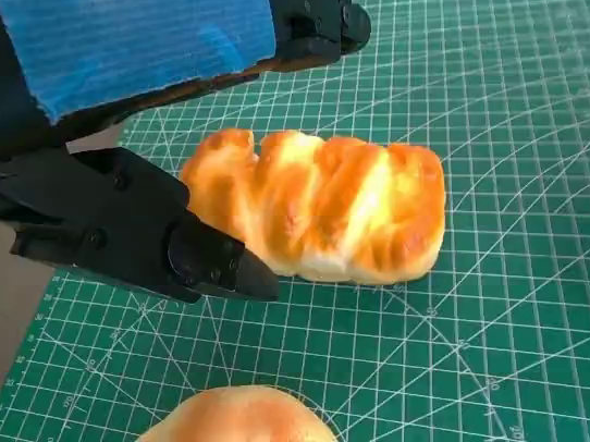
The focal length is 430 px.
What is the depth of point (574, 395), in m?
0.14
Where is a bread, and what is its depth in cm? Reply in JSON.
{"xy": [339, 208], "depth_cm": 15.1}
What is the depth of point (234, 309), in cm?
18.5
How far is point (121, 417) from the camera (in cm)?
17.0
